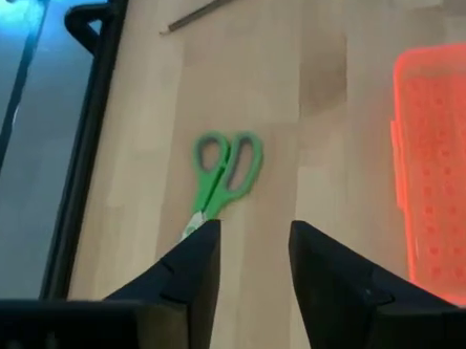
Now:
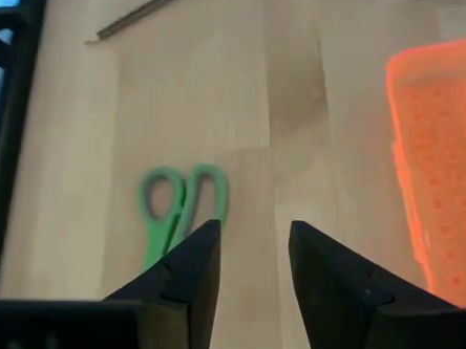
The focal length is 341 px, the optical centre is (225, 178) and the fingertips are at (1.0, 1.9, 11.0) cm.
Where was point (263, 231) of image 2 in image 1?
[287, 186]
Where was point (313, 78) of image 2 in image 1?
[337, 69]
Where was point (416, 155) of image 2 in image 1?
[411, 135]
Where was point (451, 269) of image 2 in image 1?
[430, 242]
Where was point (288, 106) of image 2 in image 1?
[314, 90]
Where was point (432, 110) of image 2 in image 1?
[430, 99]
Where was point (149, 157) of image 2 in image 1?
[203, 124]
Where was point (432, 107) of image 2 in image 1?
[430, 97]
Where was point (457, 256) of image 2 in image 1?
[435, 231]
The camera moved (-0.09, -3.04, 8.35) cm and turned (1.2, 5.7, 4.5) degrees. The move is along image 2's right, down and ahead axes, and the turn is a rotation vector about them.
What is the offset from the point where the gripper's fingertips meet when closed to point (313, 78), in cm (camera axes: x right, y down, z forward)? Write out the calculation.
Same point in image 1: (337, 69)
Lens distortion: small
Without the rotation = (337, 69) rotated by (-1.2, -5.7, -4.5) degrees = (292, 73)
Disparity in x = 292 - 313 = -21 px
Pixels from centre = 292 - 225 = 67 px
Depth = (focal length * move right - pixels from centre * move ahead) / disparity = (341 * (-0.09) - 67 * 8.35) / (-21) = (-30.69 - 559.45) / (-21) = -590.14 / (-21) = 28.1 cm
Right of the camera = (x - centre x) * depth / focal length = (313 - 225) * 28.1 / 341 = 7.3 cm
Down from the camera = (y - centre y) * depth / focal length = (78 - 178) * 28.1 / 341 = -8.2 cm
From the fingertips = (right, down, depth) - fingertips = (7.3, -8.2, 28.1) - (1.0, 1.9, 11.0) = (6.3, -10.1, 17.1) cm
Between the fingers? no
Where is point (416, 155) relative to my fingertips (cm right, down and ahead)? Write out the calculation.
Same point in image 1: (411, 135)
Lens distortion: small
Without the rotation = (411, 135) rotated by (-1.2, -5.7, -4.5) degrees = (365, 132)
Disparity in x = 365 - 416 = -51 px
Pixels from centre = 365 - 225 = 140 px
Depth = (focal length * move right - pixels from centre * move ahead) / disparity = (341 * (-0.09) - 140 * 8.35) / (-51) = (-30.69 - 1169) / (-51) = -1199.69 / (-51) = 23.5 cm
Right of the camera = (x - centre x) * depth / focal length = (416 - 225) * 23.5 / 341 = 13.2 cm
Down from the camera = (y - centre y) * depth / focal length = (155 - 178) * 23.5 / 341 = -1.6 cm
From the fingertips = (right, down, depth) - fingertips = (13.2, -1.6, 23.5) - (1.0, 1.9, 11.0) = (12.2, -3.5, 12.5) cm
Between the fingers? no
